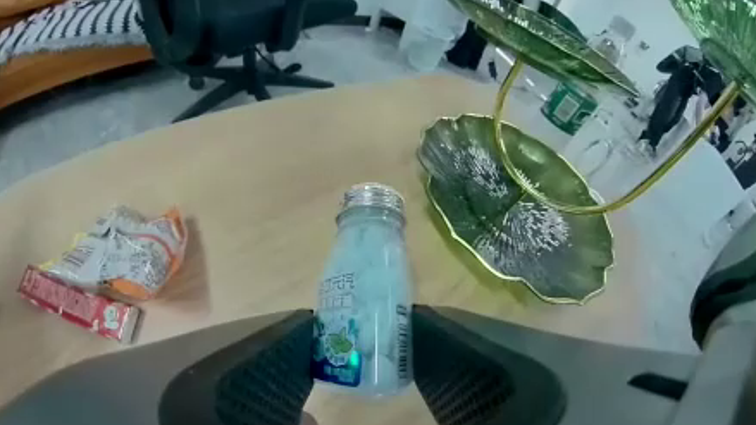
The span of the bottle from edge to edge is 4 cm.
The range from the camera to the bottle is 9 cm.
